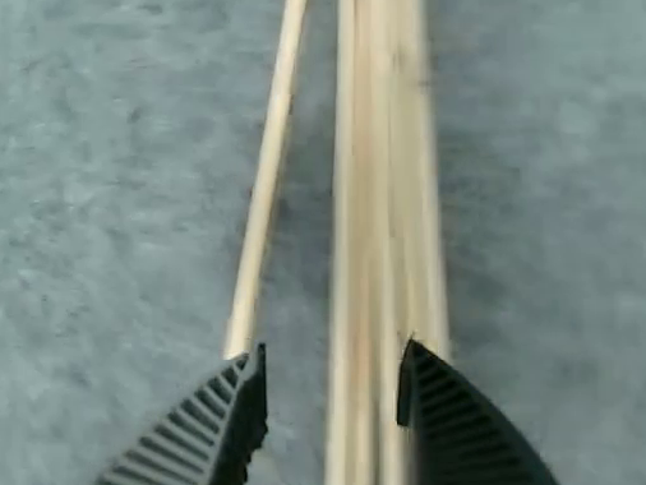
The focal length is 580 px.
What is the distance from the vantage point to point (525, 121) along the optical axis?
6.73 inches

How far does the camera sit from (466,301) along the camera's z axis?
16.8 cm

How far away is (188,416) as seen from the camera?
0.322 ft

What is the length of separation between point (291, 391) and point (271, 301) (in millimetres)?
27

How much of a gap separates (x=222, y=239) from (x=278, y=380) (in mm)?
44

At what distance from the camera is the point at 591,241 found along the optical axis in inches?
6.63

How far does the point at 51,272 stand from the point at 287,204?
0.072 meters

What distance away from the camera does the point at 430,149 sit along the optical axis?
0.558 ft

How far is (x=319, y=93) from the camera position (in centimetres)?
17.2

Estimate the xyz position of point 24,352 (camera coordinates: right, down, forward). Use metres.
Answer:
(-0.087, 0.032, 0.167)

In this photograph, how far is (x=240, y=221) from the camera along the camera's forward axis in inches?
6.65

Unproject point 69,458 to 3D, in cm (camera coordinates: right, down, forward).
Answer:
(-7.3, 6.3, 16.5)

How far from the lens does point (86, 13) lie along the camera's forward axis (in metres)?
0.174

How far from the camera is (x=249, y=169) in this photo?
0.170 m

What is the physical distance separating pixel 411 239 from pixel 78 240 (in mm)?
97

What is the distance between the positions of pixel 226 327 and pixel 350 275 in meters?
0.039

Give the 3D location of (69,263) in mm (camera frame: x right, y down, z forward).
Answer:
(-74, 6, 168)

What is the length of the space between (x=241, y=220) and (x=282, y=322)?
1.27 inches
